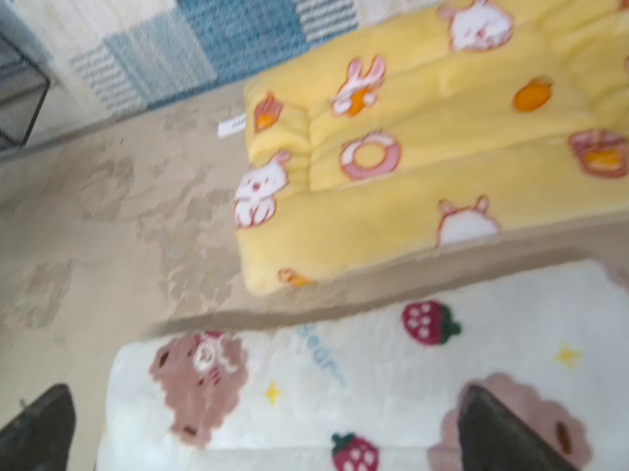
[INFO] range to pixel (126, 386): 311 millimetres
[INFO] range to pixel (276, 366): 285 millimetres
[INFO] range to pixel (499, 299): 263 millimetres
